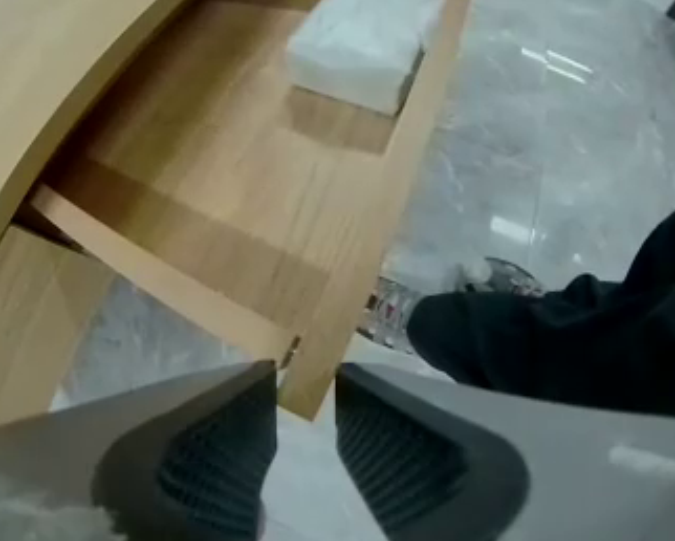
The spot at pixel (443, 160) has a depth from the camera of 0.600 m.
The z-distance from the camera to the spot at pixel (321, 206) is 0.186 m.
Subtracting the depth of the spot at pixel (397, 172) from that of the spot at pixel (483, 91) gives 0.509 m.
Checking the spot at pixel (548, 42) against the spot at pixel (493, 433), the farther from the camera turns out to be the spot at pixel (548, 42).
